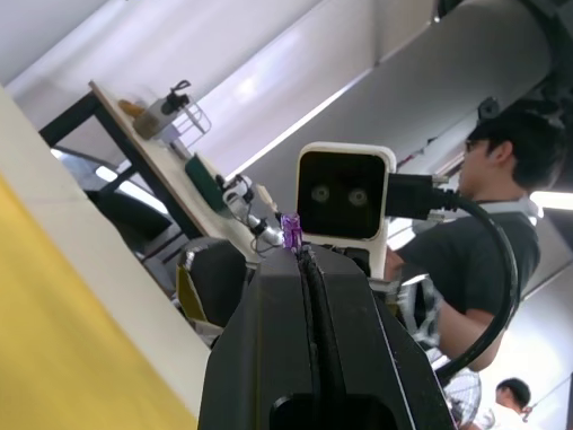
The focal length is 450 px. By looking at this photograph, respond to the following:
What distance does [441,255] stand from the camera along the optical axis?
3.248ft

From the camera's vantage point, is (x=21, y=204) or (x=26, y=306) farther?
(x=21, y=204)

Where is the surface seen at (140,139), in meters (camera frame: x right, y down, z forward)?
(-0.450, -0.233, 1.348)

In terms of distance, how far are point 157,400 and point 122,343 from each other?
66 millimetres

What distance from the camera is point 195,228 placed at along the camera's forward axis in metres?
1.32

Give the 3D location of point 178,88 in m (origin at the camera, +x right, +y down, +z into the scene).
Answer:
(-0.337, -0.395, 1.379)

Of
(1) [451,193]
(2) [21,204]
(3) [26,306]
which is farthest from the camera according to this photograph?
(2) [21,204]

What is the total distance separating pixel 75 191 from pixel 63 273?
261mm

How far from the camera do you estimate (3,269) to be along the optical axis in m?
0.35

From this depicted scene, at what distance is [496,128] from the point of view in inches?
44.42

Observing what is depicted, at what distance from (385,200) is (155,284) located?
1.806ft

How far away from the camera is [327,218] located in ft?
0.72

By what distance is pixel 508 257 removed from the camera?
240mm

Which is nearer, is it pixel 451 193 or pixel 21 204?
pixel 451 193

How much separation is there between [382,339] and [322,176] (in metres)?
0.15

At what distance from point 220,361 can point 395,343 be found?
0.03 m

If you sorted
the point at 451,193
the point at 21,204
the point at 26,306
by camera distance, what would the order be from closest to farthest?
the point at 451,193 → the point at 26,306 → the point at 21,204

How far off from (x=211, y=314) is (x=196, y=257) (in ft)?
0.08

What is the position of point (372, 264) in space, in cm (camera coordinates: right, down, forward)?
(4.2, 2.4, 22.0)

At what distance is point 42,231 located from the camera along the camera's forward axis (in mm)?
447

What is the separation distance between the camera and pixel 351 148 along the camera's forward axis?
215mm

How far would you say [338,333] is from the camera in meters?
0.07
